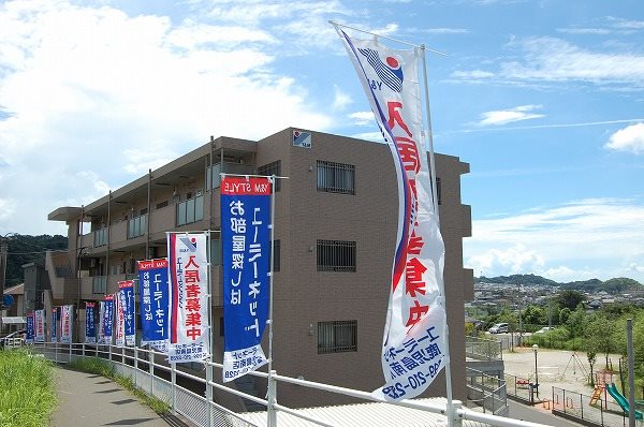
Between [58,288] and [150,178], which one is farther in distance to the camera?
[58,288]

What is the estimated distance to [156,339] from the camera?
1587cm

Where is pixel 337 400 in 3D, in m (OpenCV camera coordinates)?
(0.49, 5.95, 18.05)

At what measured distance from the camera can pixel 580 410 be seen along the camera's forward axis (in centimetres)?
2800

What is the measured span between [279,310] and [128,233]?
13.1m

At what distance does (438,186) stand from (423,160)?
16.6m

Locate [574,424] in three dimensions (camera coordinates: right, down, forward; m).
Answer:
(11.58, 9.66, 26.02)

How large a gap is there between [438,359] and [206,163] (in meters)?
16.9

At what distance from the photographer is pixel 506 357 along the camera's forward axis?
56.3 metres

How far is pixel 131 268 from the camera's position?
29.8m

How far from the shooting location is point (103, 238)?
3162cm

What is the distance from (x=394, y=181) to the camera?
64.6 feet

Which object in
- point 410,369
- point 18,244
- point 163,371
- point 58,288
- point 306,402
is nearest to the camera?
point 410,369

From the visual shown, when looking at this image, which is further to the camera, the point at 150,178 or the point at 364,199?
the point at 150,178

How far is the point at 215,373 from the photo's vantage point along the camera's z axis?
1786 cm

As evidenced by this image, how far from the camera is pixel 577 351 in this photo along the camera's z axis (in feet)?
200

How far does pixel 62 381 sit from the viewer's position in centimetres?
1720

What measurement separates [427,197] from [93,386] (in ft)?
45.6

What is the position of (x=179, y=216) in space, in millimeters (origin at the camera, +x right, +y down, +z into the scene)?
(-5426, 102, 21672)

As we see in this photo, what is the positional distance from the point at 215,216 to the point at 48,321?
873 inches

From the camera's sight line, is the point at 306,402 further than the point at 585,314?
No

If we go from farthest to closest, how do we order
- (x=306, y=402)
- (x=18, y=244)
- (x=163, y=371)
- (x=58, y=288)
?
(x=18, y=244), (x=58, y=288), (x=163, y=371), (x=306, y=402)

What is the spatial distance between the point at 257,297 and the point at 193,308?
392 cm
